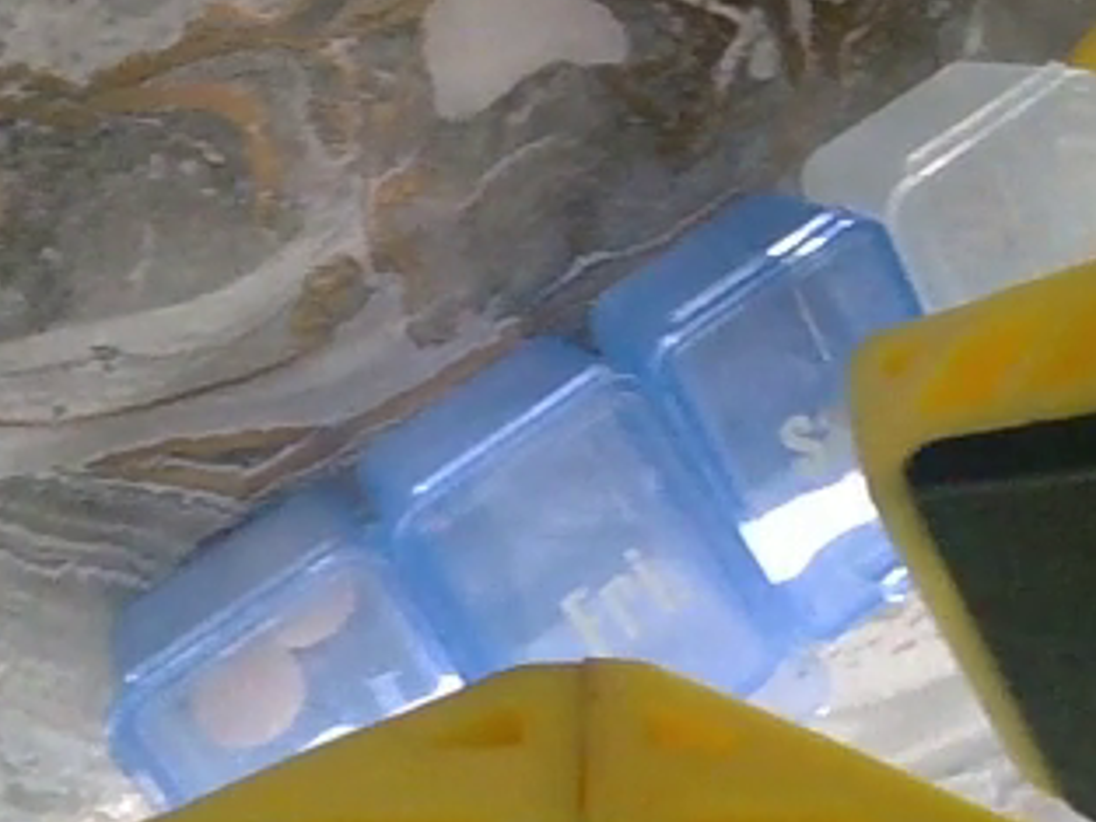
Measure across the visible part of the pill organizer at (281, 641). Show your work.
True size ≈ 2.9 cm
Edges: (109, 722), (394, 580)
Apparent size = √((394 − 109)² + (722 − 580)²) = 318 px
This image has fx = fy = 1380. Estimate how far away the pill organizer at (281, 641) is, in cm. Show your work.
Depth = focal length × true size / apparent size = 1380 × 2.9 / 318 = 12.6 cm
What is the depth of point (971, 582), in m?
0.099
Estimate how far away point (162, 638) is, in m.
0.129
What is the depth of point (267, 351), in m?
0.139
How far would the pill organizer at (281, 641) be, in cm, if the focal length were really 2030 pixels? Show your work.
Depth = focal length × true size / apparent size = 2030 × 2.9 / 318 = 18.5 cm
